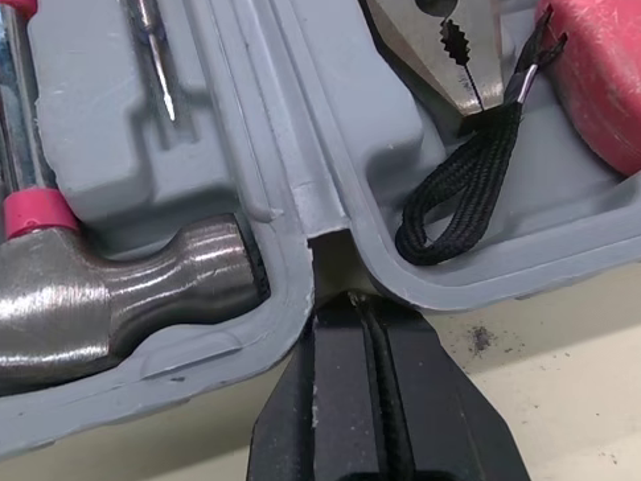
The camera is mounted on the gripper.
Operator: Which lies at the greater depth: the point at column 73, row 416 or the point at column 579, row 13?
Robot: Farther: the point at column 579, row 13
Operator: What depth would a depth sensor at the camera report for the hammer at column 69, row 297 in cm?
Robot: Roughly 8.9cm.
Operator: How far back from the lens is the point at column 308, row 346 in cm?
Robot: About 8.2cm from the camera.
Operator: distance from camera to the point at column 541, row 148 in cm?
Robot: Approximately 10.9cm.
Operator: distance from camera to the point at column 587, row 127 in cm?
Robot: The depth is 10.6cm.
